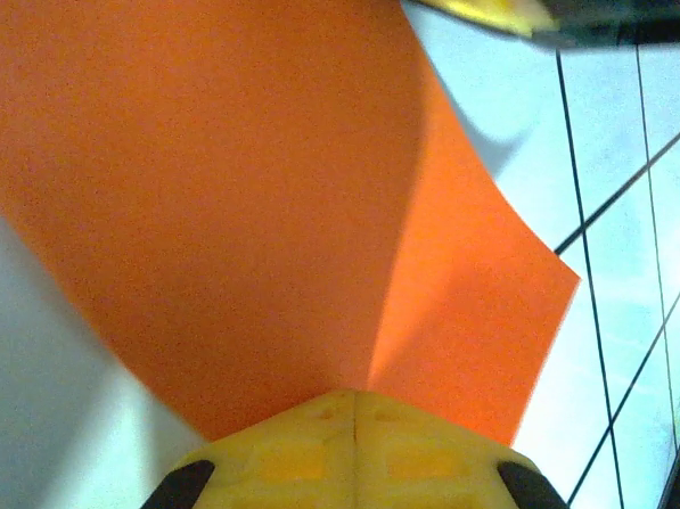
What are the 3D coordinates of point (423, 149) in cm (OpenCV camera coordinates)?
(2.0, -2.6, 11.0)

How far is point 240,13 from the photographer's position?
8.0cm

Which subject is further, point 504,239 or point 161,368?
point 504,239

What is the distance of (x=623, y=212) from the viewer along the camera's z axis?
220 millimetres

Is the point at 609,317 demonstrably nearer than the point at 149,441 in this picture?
No

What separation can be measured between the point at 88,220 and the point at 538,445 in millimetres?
164

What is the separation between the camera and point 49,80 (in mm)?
61

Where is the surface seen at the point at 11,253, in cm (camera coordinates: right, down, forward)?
(-4.3, 0.0, 5.9)

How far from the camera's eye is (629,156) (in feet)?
0.73

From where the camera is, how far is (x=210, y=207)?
0.07 meters

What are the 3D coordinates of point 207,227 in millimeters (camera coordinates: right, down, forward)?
(-22, -5, 74)

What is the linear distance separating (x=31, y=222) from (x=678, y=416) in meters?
0.38

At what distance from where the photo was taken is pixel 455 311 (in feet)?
0.38

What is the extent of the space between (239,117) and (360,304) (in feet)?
0.14

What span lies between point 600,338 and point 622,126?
4.07 inches

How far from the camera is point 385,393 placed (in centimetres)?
10.1

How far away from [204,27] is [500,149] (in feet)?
0.32

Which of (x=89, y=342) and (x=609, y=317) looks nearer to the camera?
(x=89, y=342)

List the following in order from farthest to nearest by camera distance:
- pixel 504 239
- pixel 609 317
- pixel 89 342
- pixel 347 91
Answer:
1. pixel 609 317
2. pixel 504 239
3. pixel 347 91
4. pixel 89 342

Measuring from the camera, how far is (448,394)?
115mm

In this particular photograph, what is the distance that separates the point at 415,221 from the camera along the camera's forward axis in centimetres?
10.7

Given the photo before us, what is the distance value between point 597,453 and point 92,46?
0.785ft

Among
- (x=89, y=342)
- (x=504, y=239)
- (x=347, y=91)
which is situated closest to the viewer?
(x=89, y=342)
